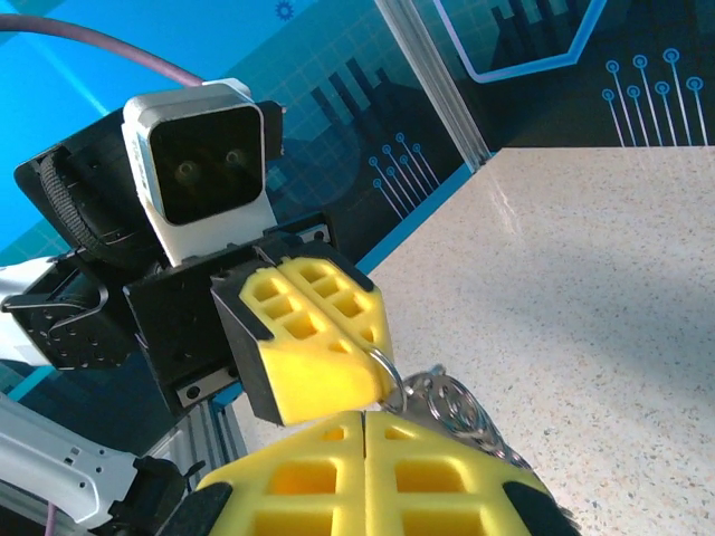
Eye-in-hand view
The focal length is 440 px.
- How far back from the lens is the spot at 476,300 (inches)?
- 22.9 inches
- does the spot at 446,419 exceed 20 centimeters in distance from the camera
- Nope
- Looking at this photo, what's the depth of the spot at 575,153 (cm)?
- 70.0 centimeters
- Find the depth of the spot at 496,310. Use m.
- 0.548 meters
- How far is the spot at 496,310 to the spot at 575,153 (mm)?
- 335 millimeters
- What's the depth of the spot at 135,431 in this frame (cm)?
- 77.7 centimeters
